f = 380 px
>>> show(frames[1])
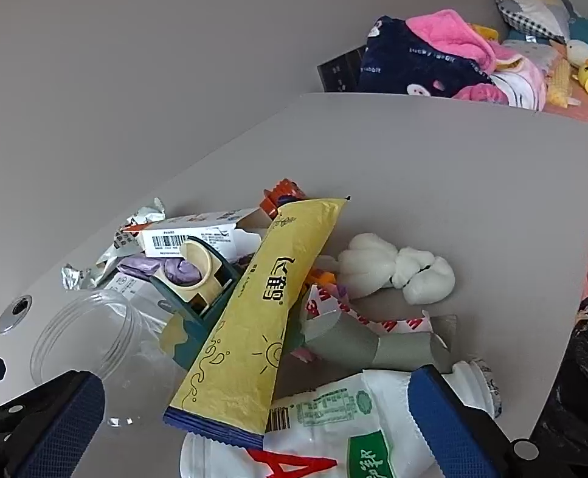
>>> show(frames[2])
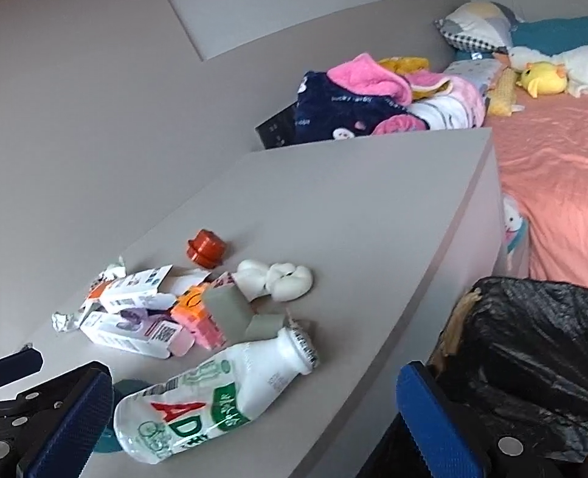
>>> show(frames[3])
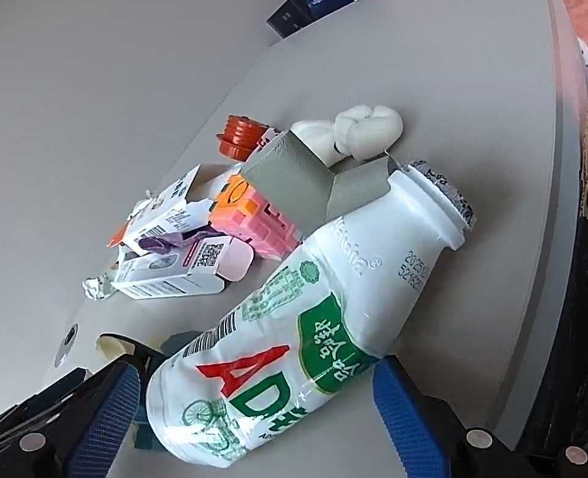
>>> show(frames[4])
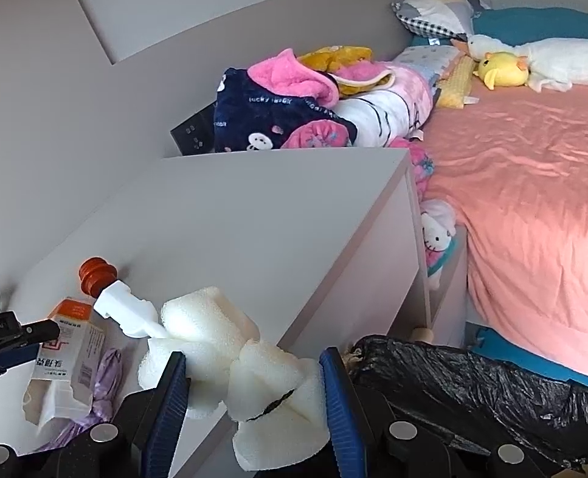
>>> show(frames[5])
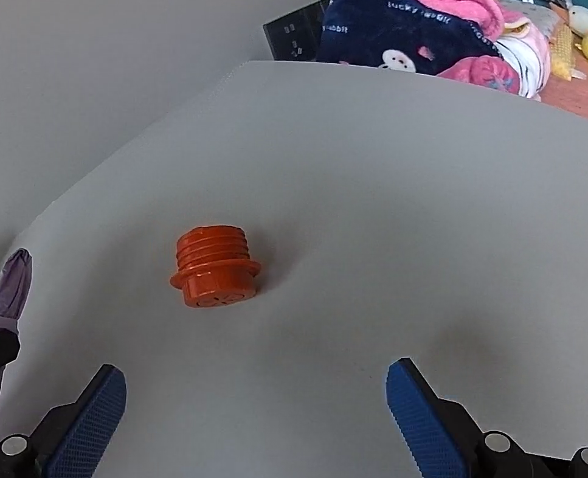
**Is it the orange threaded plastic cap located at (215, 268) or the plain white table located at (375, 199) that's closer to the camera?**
the orange threaded plastic cap

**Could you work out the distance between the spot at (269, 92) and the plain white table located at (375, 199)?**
21.3cm

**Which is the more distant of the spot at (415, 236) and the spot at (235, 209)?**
the spot at (235, 209)

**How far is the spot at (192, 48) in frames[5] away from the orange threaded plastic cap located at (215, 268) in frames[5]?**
35.8cm

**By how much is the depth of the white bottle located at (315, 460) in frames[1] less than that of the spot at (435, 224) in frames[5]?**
6.2cm

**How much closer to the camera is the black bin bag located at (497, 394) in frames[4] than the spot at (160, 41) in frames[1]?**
18.0cm

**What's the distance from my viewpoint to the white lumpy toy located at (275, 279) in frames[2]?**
30.6cm

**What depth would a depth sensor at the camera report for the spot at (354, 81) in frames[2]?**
72.0cm

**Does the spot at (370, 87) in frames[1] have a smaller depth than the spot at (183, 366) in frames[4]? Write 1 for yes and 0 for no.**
0

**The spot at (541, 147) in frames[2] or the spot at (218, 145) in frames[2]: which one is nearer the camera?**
the spot at (218, 145) in frames[2]

